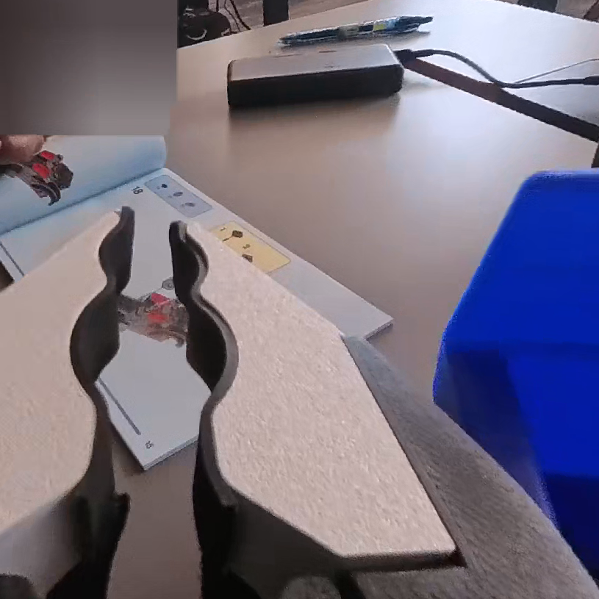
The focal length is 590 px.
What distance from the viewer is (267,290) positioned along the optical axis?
10.9cm

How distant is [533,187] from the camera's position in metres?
0.165

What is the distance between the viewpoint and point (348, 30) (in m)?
0.568

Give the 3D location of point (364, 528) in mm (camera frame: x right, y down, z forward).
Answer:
(6, 26, 72)

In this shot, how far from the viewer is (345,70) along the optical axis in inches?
17.69

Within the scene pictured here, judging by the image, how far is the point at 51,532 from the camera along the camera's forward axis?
64mm

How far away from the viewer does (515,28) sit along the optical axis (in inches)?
22.39

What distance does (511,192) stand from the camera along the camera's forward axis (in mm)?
352

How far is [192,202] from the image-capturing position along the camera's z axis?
34.8 cm

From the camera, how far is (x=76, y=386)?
0.264 ft

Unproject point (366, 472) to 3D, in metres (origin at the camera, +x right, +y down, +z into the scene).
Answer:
(0.007, 0.021, 0.079)
